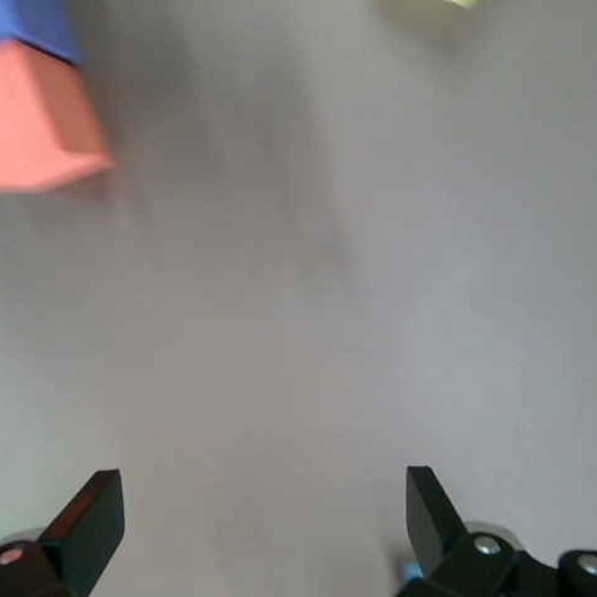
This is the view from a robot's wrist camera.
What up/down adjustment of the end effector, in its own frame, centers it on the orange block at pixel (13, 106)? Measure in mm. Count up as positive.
152
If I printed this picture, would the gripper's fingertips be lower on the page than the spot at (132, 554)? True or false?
false
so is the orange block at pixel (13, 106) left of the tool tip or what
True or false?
true
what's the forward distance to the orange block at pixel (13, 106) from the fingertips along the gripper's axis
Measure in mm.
110
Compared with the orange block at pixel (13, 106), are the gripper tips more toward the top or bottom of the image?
bottom
